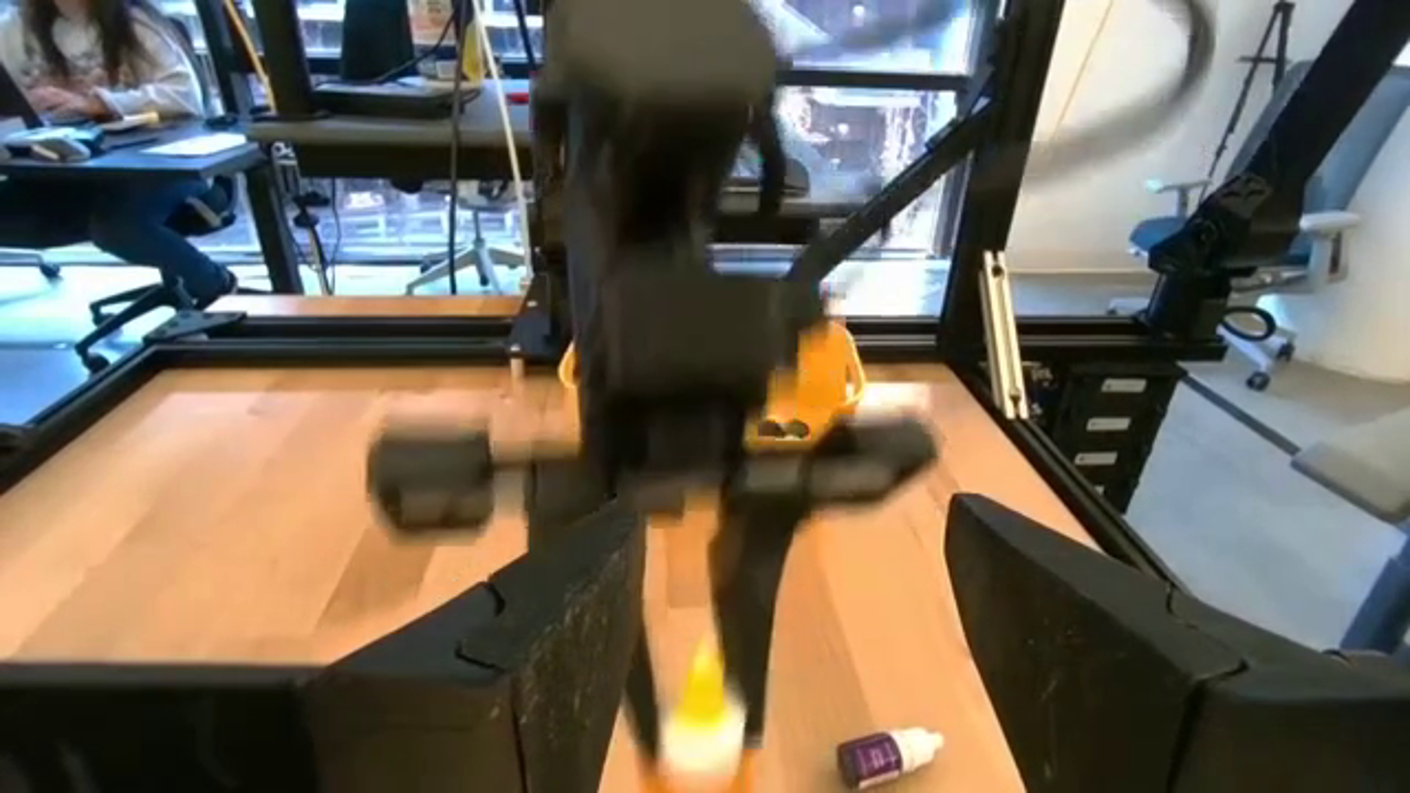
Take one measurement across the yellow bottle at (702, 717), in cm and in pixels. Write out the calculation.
Actual size ≈ 2.2 cm
Edge pixels: (670, 717), (743, 717)
Size in pixels = 743 - 670 = 73 px
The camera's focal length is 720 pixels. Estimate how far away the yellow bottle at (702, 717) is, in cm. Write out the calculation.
Depth = focal length · actual size / size in pixels = 720 · 2.2 / 73 = 21.7 cm
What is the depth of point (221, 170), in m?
1.595
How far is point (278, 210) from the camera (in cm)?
191.9
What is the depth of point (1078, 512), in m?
0.495
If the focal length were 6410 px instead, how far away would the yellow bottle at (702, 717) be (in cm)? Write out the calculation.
Depth = focal length · actual size / size in pixels = 6410 · 2.2 / 73 = 193.2 cm
